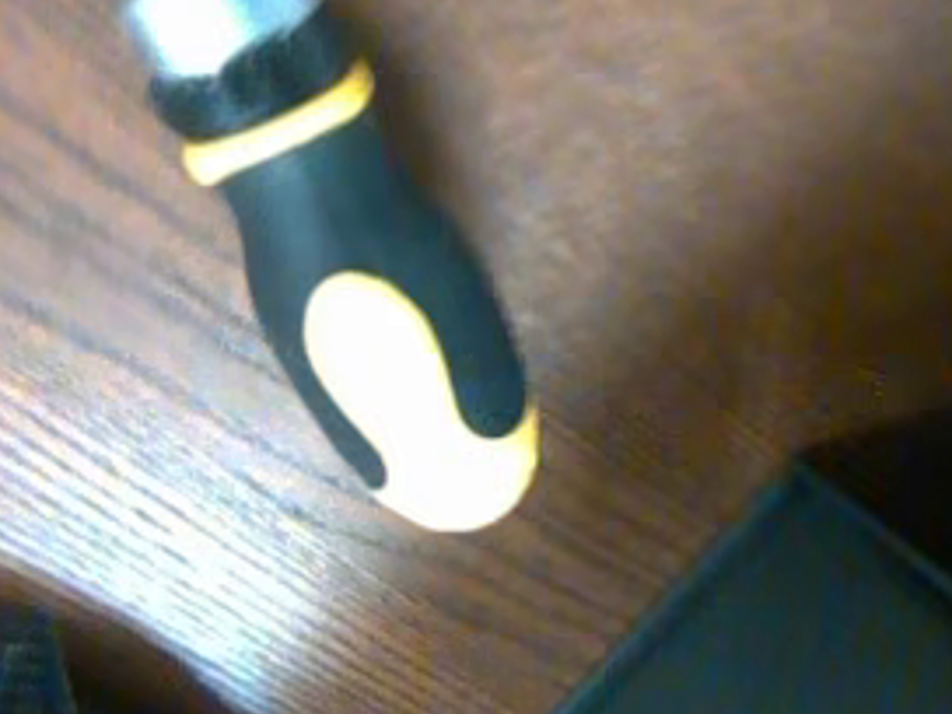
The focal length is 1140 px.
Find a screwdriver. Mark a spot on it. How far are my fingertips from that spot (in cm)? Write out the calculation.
Where the fingertips would meet: pixel (598, 660), depth ≈ 9.5 cm
Screwdriver: pixel (369, 285), depth ≈ 13.8 cm
Forward = object depth - fingertip depth = 13.8 - 9.5 = 4.3 cm
Right of the fingertips ≈ -2.8 cm
Down from the fingertips ≈ -3.0 cm
Straight-line distance = sqrt(forward^2 + right^2 + down^2) = sqrt(4.3^2 + (-2.8)^2 + (-3.0)^2) = 5.9 cm
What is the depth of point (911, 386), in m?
0.23
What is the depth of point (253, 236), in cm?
13.6
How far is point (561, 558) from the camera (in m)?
0.20
